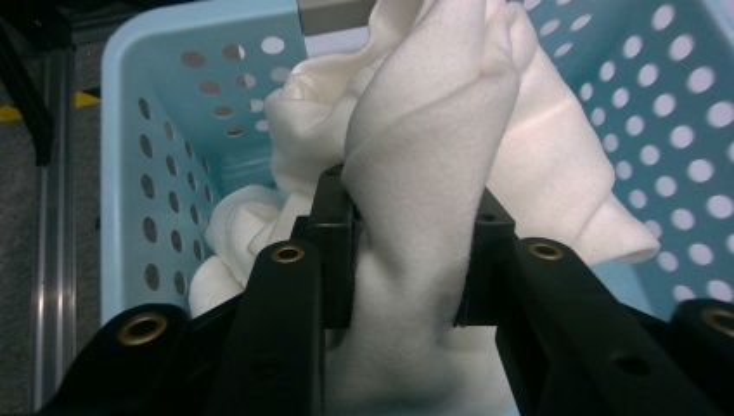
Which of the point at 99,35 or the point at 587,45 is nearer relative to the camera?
the point at 587,45

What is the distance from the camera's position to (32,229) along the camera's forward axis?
2.940 feet

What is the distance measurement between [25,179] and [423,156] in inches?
48.25

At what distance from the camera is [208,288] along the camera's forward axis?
125 mm

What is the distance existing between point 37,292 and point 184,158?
1.00m

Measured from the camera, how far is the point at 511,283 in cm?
7.1

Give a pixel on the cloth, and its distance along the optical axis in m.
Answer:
(433, 200), 0.075 m

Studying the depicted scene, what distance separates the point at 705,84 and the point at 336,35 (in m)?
0.14

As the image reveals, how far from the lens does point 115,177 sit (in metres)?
0.11

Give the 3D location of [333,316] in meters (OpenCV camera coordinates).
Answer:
(-0.007, 0.023, 0.080)

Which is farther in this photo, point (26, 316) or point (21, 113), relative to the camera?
point (21, 113)

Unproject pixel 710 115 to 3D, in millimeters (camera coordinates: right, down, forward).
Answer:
(125, -34, 136)

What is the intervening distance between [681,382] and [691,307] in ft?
0.07

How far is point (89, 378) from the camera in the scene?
0.05m

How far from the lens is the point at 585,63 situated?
184 mm

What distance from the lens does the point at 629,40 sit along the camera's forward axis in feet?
0.53

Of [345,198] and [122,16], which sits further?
[122,16]

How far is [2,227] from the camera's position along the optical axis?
35.27 inches
